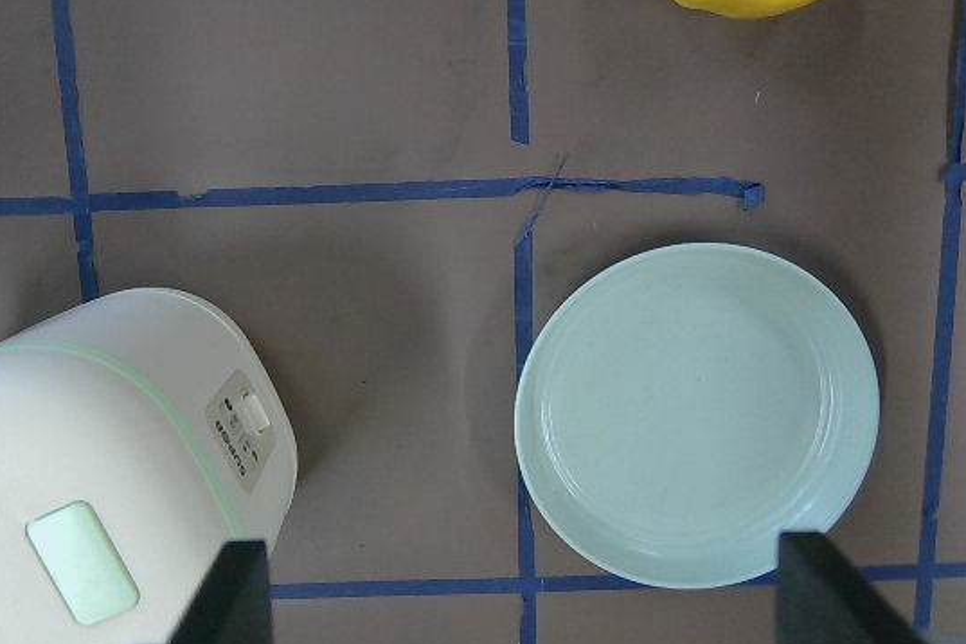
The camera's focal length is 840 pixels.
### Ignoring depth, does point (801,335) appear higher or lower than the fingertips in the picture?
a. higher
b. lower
a

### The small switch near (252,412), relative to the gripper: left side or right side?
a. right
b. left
b

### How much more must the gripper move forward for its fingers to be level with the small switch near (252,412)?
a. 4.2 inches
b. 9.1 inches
b

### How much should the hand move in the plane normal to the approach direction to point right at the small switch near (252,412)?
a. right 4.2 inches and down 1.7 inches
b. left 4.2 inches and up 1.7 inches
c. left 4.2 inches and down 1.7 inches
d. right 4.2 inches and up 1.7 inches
c

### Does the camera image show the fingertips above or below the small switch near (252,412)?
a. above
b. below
b

